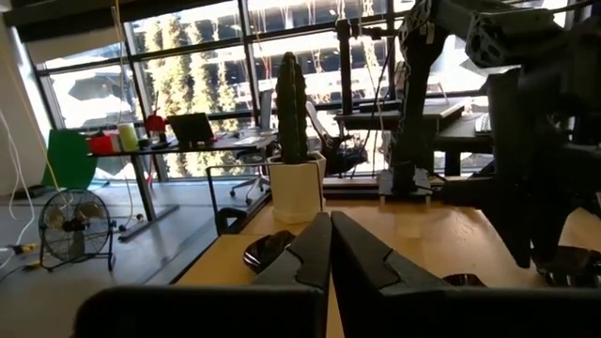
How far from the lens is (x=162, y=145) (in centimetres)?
239.9

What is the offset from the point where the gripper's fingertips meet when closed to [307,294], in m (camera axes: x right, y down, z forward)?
(-0.010, -0.005, -0.076)

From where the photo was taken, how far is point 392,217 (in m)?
0.685

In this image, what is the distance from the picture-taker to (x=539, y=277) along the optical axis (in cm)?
44.2

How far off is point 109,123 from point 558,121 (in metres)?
4.475

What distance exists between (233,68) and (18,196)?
314.3 cm

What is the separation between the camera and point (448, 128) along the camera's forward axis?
4.076ft

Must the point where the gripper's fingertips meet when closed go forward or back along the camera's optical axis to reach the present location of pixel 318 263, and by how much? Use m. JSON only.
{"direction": "back", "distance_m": 0.043}

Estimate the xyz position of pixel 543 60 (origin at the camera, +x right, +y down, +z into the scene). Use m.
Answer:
(0.237, -0.110, 0.296)

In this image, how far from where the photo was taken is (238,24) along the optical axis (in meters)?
3.240

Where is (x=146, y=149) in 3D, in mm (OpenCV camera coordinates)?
(-1210, -172, 2340)

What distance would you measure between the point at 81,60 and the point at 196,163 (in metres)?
1.828

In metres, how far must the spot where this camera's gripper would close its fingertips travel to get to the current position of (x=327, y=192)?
0.738

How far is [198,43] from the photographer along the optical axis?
338.3 cm

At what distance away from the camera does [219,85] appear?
3480mm

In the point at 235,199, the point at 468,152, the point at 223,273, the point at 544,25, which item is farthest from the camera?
the point at 235,199

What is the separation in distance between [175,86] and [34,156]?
199.1 centimetres

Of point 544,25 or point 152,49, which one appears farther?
point 152,49

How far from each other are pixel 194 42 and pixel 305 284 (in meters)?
3.840

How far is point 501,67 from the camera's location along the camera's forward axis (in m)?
0.345

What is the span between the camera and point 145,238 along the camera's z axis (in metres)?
2.677

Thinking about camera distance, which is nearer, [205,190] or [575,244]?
[575,244]

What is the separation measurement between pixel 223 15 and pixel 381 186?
10.358ft

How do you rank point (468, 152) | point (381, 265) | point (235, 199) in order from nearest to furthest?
point (381, 265), point (468, 152), point (235, 199)

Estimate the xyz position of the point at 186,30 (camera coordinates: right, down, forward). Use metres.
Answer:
(-1.304, -1.578, 3.365)

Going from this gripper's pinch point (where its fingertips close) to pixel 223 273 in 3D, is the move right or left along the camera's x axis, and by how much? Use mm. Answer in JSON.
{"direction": "left", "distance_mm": 134}

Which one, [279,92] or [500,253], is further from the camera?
[279,92]
